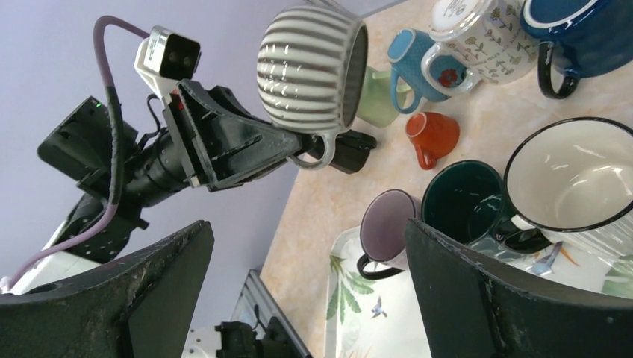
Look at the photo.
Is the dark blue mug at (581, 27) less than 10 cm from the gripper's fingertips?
no
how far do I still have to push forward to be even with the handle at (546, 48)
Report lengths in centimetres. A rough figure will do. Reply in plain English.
Counting only the direction the gripper points, the handle at (546, 48) is ahead of the jaw tips by 21 cm.
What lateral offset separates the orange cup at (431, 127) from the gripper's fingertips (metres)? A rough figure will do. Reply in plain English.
The lateral move that lines the hand up with the orange cup at (431, 127) is 0.16 m to the right.
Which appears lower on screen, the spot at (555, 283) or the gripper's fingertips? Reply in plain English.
In the shot, the spot at (555, 283) appears lower than the gripper's fingertips.
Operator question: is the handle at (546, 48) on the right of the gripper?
yes
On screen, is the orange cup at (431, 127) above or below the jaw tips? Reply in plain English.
In the 2D image, the orange cup at (431, 127) is above the jaw tips.
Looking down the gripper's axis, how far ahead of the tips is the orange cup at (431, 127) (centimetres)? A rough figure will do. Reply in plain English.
The orange cup at (431, 127) lies ahead of the gripper tips, along the gripper axis, by 25 cm.
